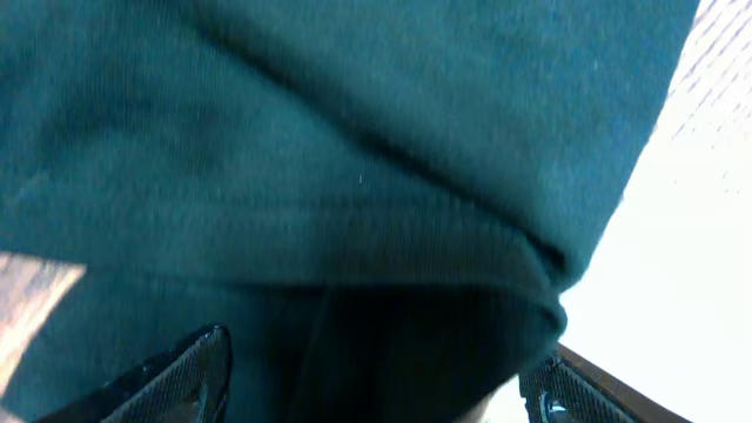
Prompt: how far do the fingers have to go forward to get to the fabric seen at <367, 153>
Response: About 1.9 cm.

Prompt: Could you tell me the side and height adjustment to line the gripper up with the fabric seen at <367, 153>?
Response: Left by 0.2 cm, up by 4.4 cm.

